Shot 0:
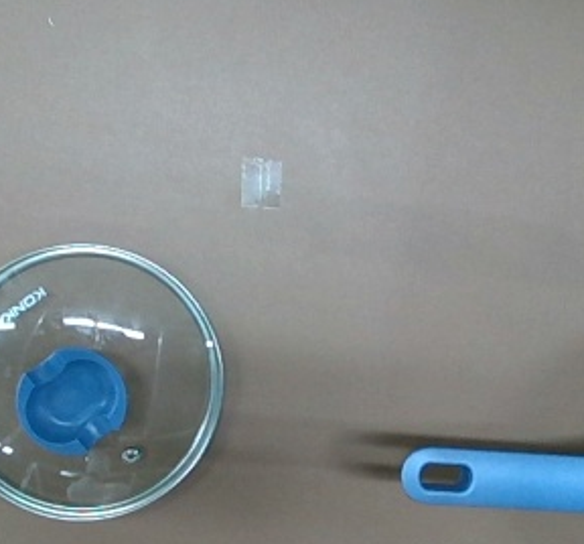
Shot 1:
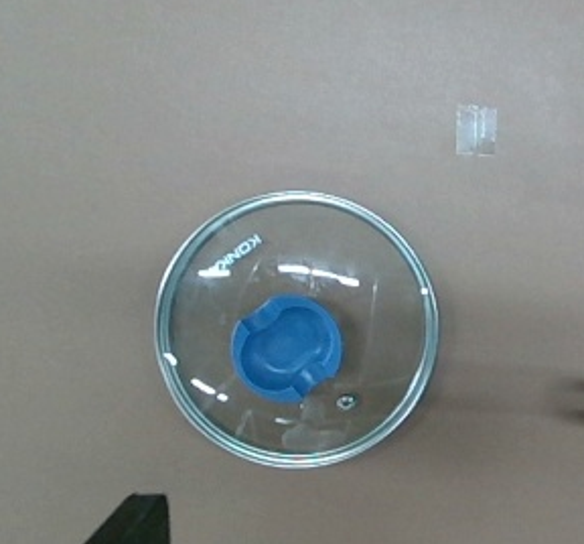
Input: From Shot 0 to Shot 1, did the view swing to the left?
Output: yes
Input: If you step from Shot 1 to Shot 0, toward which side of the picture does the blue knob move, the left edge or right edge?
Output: left edge
